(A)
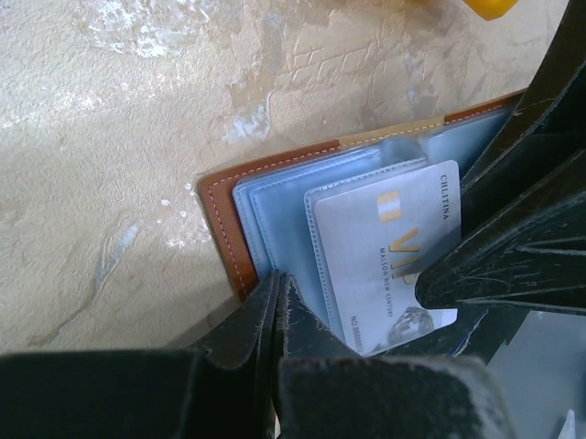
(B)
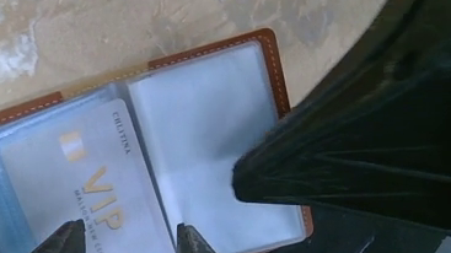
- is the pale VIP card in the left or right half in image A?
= right
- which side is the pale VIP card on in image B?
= left
